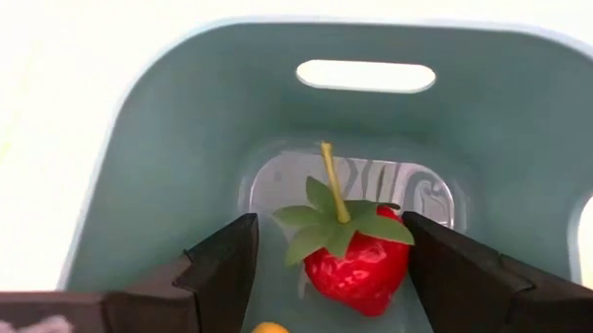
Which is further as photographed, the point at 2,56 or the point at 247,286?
the point at 2,56

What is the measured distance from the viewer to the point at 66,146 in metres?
0.13

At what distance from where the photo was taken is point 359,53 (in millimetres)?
74

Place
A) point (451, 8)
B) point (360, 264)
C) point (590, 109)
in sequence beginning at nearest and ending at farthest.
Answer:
point (590, 109) < point (360, 264) < point (451, 8)

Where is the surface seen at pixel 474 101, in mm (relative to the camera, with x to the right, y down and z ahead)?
(46, -17, 83)

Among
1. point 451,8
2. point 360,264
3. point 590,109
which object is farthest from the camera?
point 451,8

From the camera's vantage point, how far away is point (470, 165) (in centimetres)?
10.4

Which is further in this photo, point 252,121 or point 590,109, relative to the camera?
point 252,121

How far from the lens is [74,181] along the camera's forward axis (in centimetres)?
12.8

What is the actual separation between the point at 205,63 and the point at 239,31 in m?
0.01

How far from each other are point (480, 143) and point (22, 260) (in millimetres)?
170

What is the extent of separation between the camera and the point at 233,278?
7.6 cm

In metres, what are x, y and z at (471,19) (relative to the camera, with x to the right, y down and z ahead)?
(0.067, -0.057, 0.122)

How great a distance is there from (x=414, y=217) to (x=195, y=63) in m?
0.08

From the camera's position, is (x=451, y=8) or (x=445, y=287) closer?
(x=445, y=287)

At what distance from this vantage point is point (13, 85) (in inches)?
5.50

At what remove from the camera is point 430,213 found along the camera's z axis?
108 mm

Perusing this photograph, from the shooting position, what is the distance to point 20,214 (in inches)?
5.02

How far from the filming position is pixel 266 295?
4.29 inches

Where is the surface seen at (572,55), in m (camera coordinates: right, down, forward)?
(0.052, -0.021, 0.060)

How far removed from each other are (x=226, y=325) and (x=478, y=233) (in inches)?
3.27
